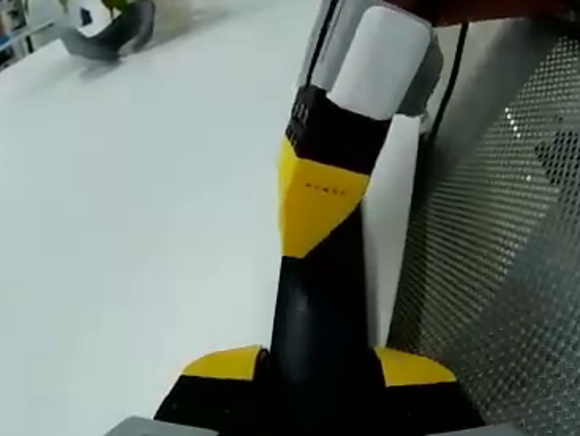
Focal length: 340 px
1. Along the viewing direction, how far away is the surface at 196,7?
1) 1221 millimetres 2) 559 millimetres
2) 559 millimetres
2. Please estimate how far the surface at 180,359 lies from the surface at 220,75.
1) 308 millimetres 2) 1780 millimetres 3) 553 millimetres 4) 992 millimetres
1) 308 millimetres
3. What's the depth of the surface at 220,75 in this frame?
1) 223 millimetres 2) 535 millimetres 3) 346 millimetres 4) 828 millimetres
3) 346 millimetres
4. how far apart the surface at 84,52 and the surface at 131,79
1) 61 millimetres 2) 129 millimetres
2) 129 millimetres
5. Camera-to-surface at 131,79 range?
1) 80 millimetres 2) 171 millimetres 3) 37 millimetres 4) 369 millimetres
4) 369 millimetres
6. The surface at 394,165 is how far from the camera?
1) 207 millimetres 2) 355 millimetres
1) 207 millimetres
